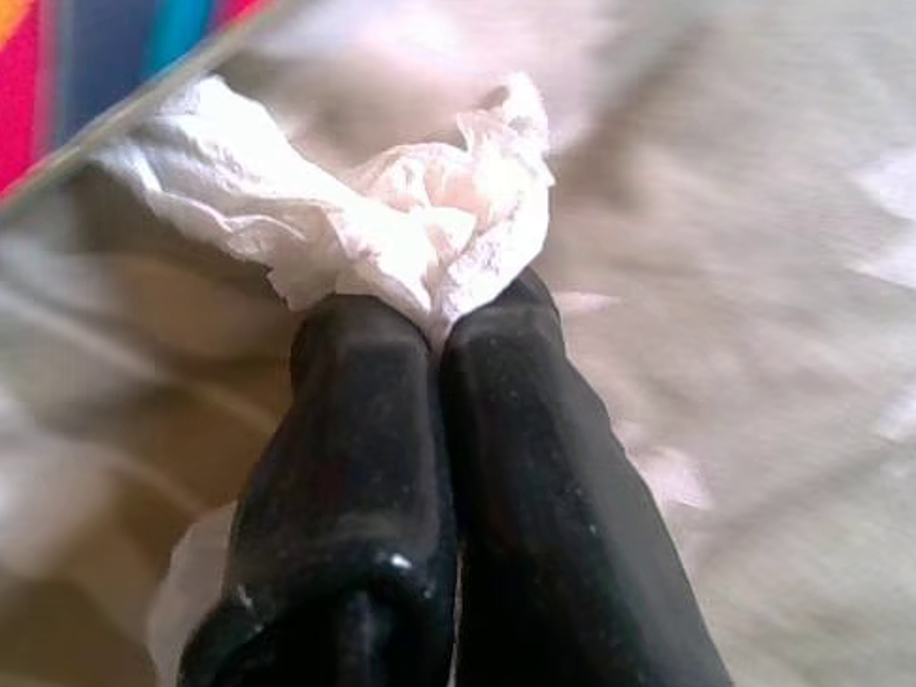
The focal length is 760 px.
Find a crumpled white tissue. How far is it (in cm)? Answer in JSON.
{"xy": [397, 223], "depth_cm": 8.8}
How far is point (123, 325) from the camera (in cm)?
9.9
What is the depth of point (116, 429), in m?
0.10
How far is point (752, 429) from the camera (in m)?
0.10
